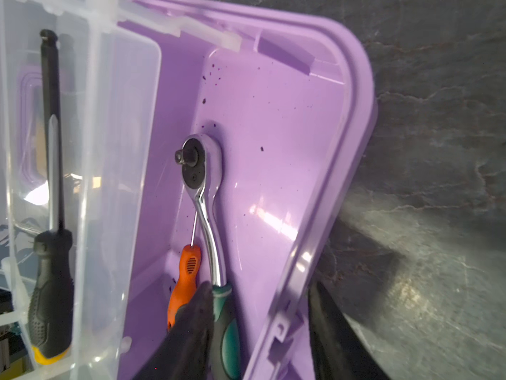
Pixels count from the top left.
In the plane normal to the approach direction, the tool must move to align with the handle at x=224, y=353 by 2.4 cm to the left and 9.9 cm down.
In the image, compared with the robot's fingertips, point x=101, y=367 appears lower.
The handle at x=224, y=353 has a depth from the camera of 16.8 cm.
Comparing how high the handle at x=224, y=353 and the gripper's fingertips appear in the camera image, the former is lower.
